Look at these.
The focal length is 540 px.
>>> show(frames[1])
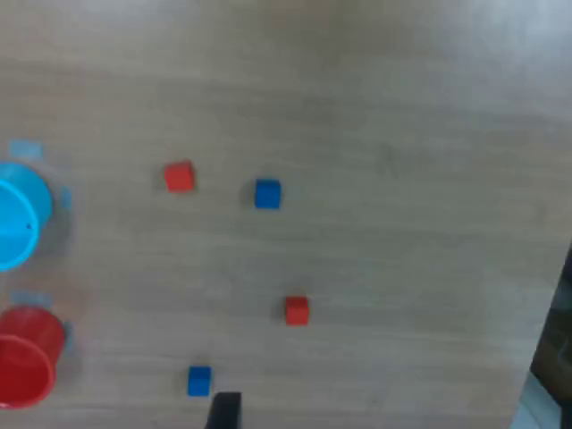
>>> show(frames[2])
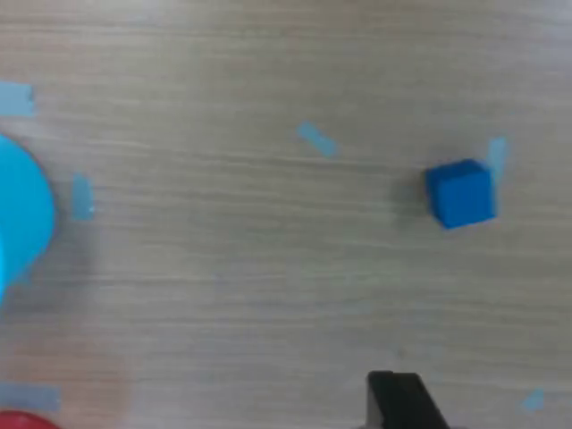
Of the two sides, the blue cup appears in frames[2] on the left.
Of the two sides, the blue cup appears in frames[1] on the left.
